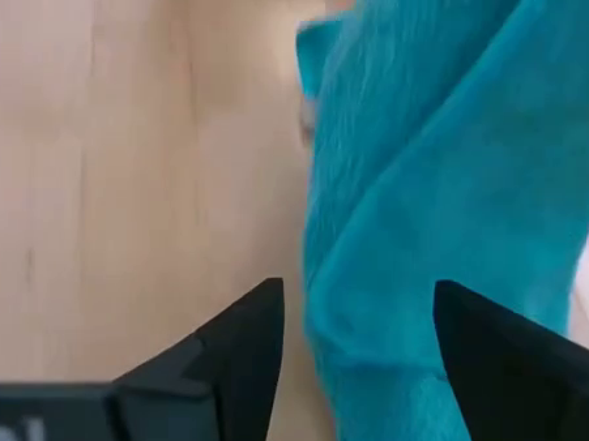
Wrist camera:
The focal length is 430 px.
**Question:** What move in the gripper's own frame would carry the fingertips to the teal towel seen at (487, 95) in metres? Just the number. Use signs: + is left and up and forward.
**Answer:** (-0.033, +0.051, +0.016)

